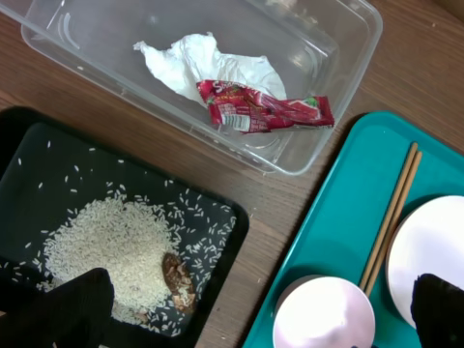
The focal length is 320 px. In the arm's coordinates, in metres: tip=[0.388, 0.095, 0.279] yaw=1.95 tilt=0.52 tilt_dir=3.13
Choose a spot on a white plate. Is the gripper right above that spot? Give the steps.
White plate: pixel (450, 241)
Going straight down, the gripper lands at: (213, 207)
Error right in the picture: about 0.320 m
Error up in the picture: about -0.049 m
Picture right, in the arm's axes = (cos(yaw), sin(yaw)) = (cos(1.95), sin(1.95)) = (-0.370, 0.929)
Picture up, in the arm's axes = (-sin(yaw), cos(yaw)) = (-0.929, -0.370)
Move = error right * picture right + error up * picture up = 0.320 * (-0.370, 0.929) + (-0.049) * (-0.929, -0.370) = (-0.073, 0.315) m
Goal = tip + move = (0.388, 0.095) + (-0.073, 0.315) = (0.315, 0.410) m
Length of the move = sqrt((-0.073)^2 + 0.315^2) = 0.323 m
Lined up (within 0.02 m)? 0.323 >= 0.02, so no
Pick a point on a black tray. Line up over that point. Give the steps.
Black tray: pixel (6, 208)
Going straight down, the gripper lands at: (213, 207)
Error right in the picture: about -0.217 m
Error up in the picture: about 0.001 m
Picture right, in the arm's axes = (cos(yaw), sin(yaw)) = (cos(1.95), sin(1.95)) = (-0.370, 0.929)
Picture up, in the arm's axes = (-sin(yaw), cos(yaw)) = (-0.929, -0.370)
Move = error right * picture right + error up * picture up = -0.217 * (-0.370, 0.929) + 0.001 * (-0.929, -0.370) = (0.079, -0.202) m
Goal = tip + move = (0.388, 0.095) + (0.079, -0.202) = (0.467, -0.107) m
Length of the move = sqrt(0.079^2 + (-0.202)^2) = 0.217 m
Lined up already (within 0.02 m)? 0.217 >= 0.02, so no
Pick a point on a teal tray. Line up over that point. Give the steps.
Teal tray: pixel (334, 240)
Going straight down, the gripper lands at: (213, 207)
Error right in the picture: about 0.152 m
Error up in the picture: about -0.043 m
Picture right, in the arm's axes = (cos(yaw), sin(yaw)) = (cos(1.95), sin(1.95)) = (-0.370, 0.929)
Picture up, in the arm's axes = (-sin(yaw), cos(yaw)) = (-0.929, -0.370)
Move = error right * picture right + error up * picture up = 0.152 * (-0.370, 0.929) + (-0.043) * (-0.929, -0.370) = (-0.016, 0.157) m
Goal = tip + move = (0.388, 0.095) + (-0.016, 0.157) = (0.372, 0.252) m
Length of the move = sqrt((-0.016)^2 + 0.157^2) = 0.158 m
Lined up already (within 0.02 m)? 0.158 >= 0.02, so no
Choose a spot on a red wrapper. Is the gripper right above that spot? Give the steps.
Red wrapper: pixel (245, 109)
Going straight down, the gripper lands at: (213, 207)
Error right in the picture: about 0.028 m
Error up in the picture: about 0.104 m
Picture right, in the arm's axes = (cos(yaw), sin(yaw)) = (cos(1.95), sin(1.95)) = (-0.370, 0.929)
Picture up, in the arm's axes = (-sin(yaw), cos(yaw)) = (-0.929, -0.370)
Move = error right * picture right + error up * picture up = 0.028 * (-0.370, 0.929) + 0.104 * (-0.929, -0.370) = (-0.107, -0.012) m
Goal = tip + move = (0.388, 0.095) + (-0.107, -0.012) = (0.281, 0.083) m
Length of the move = sqrt((-0.107)^2 + (-0.012)^2) = 0.108 m
Lined up (within 0.02 m)? 0.108 >= 0.02, so no
